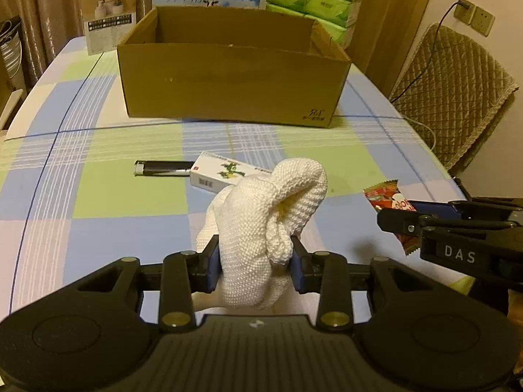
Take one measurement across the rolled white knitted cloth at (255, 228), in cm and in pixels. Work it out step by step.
Real size: about 8.1 cm
Edges: (226, 305), (283, 160)
Size in the image = sqrt((283 - 226)^2 + (305 - 160)^2) = 156 px
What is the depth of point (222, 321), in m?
0.061
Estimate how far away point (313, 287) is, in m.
0.097
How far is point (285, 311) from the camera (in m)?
0.240
